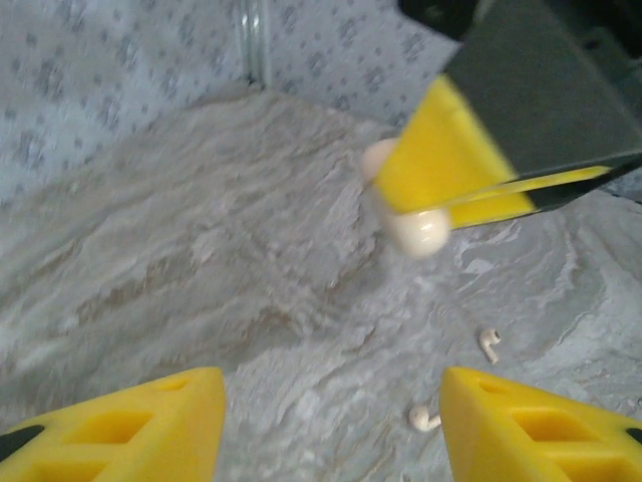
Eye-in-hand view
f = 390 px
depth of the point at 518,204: 149 millimeters
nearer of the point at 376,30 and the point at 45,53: The point at 45,53
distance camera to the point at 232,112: 630 millimeters
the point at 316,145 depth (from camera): 574 millimeters
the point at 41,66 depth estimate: 450 millimeters
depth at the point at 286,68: 745 millimeters
